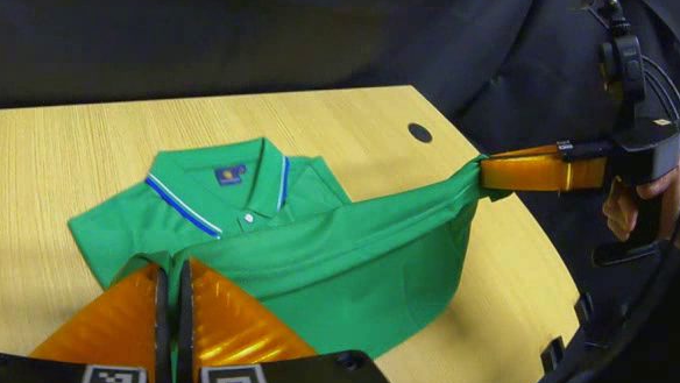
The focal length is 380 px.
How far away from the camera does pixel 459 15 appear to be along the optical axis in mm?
670

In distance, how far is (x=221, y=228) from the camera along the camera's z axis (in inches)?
14.23

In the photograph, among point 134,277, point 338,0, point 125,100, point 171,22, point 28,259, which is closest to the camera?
point 134,277

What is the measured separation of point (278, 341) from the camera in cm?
10.0

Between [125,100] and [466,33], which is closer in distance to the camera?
[125,100]

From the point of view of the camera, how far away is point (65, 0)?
0.243 metres

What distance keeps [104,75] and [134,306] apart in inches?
14.89

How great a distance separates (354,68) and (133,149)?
0.407 metres

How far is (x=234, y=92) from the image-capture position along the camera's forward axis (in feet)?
1.656

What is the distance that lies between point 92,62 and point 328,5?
0.328 meters

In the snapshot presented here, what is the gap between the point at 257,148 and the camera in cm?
45.1

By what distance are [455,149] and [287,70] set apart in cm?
37.0

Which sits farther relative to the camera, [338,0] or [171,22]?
[338,0]

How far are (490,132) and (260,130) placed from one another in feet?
2.317

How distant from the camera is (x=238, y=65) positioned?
465mm

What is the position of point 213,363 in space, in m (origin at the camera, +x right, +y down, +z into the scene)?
(-0.026, 0.052, 0.084)

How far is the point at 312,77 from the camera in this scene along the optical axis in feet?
1.885

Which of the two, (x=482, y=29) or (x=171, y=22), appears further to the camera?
(x=482, y=29)

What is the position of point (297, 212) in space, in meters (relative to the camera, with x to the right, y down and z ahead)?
(-0.047, 0.026, 0.419)

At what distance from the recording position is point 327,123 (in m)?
0.554

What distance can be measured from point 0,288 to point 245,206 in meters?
0.262

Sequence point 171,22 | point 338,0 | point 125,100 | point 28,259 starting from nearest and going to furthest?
point 28,259, point 171,22, point 125,100, point 338,0

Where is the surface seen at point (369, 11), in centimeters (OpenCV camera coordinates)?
(6.6, -29.7, 51.0)
